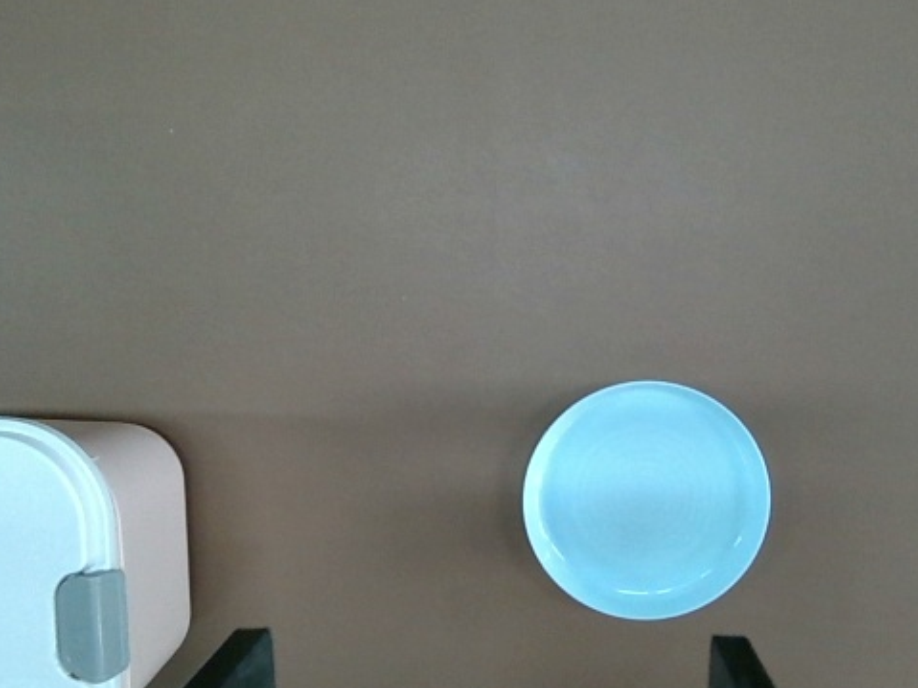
[request] What distance along the pointing axis separates the jaws from the light blue plate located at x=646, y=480? [cm] Tell me briefly.
[reply] About 39.7 centimetres along the axis.
[request] Tell me the sideways distance I'd have to cover to line up with the white container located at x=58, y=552. [cm] Tell me briefly.
[reply] It comes to 27.0 centimetres left.
[request] so is the light blue plate left of the tool tip or what
True or false?
[reply] False
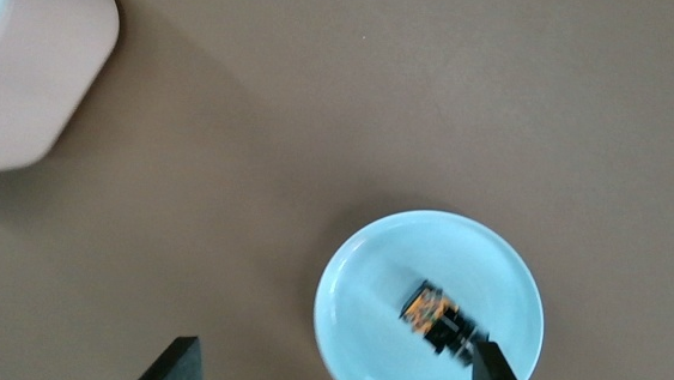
[request] What distance along the pointing axis separates the jaws from the light blue plate located at x=388, y=369? [cm] Tell me briefly.
[reply] About 22.0 centimetres along the axis.
[request] Tell me the sideways distance I'd have to cover to line up with the white container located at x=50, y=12. [cm] Tell me briefly.
[reply] It comes to 20.4 centimetres left.
[request] so is the light blue plate located at x=388, y=369 left of the tool tip or what
True or false?
[reply] False
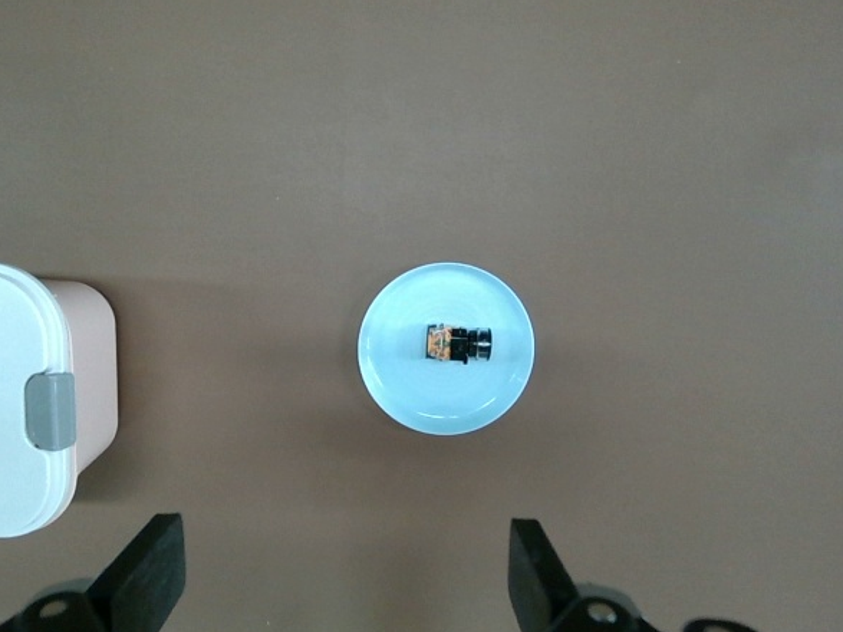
[request] What distance along the pointing axis separates the jaws from the white container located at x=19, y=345? [cm] Tell me briefly.
[reply] About 29.3 centimetres along the axis.
[request] Tell me the sideways distance I'd have to cover to line up with the white container. [cm] Tell me briefly.
[reply] It comes to 28.8 centimetres left.
[request] so is the light blue plate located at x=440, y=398 left of the tool tip or what
True or false?
[reply] False
